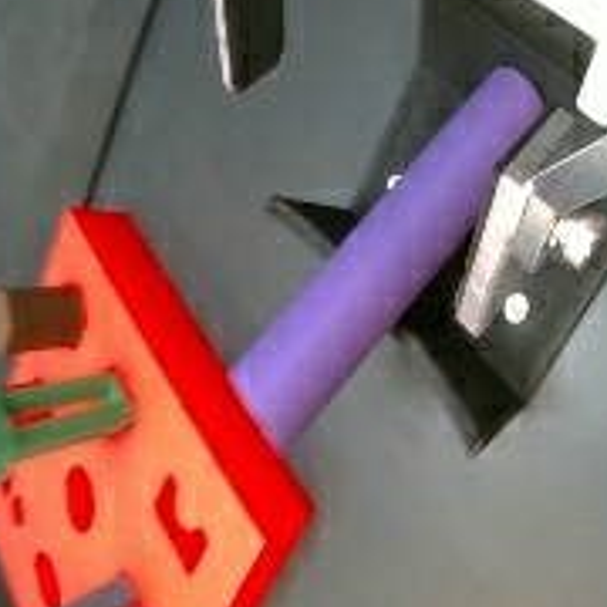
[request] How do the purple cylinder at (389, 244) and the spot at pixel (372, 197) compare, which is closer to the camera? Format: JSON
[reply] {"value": "purple cylinder at (389, 244)"}
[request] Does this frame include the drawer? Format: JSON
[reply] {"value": false}
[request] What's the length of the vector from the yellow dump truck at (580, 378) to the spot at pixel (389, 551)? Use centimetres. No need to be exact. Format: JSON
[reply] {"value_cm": null}
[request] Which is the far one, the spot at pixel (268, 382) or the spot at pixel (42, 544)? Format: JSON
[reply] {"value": "spot at pixel (42, 544)"}
